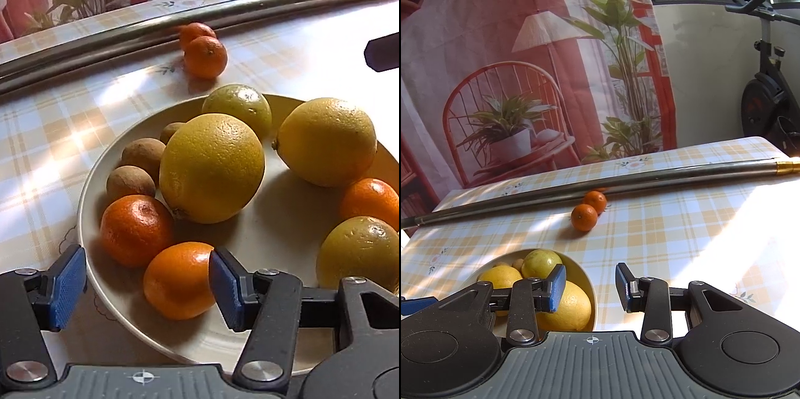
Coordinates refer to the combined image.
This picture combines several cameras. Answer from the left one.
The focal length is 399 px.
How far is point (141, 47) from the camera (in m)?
0.384
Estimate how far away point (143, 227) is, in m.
0.194
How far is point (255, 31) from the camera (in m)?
0.407
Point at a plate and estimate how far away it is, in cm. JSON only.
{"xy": [93, 205], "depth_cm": 22.4}
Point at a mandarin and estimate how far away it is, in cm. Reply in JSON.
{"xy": [179, 282], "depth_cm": 16.1}
